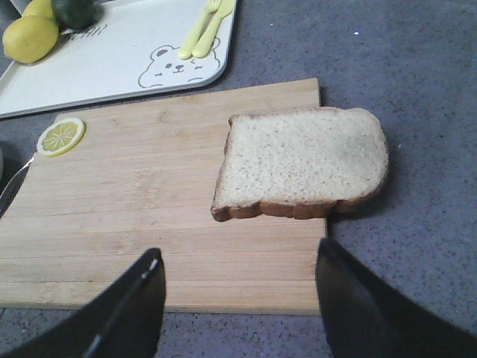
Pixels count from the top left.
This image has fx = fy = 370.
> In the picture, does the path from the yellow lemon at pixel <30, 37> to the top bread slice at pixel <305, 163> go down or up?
down
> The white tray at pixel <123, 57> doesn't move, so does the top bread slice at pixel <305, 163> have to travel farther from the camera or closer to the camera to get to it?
farther
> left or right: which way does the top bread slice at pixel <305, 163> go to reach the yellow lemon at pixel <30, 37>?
left
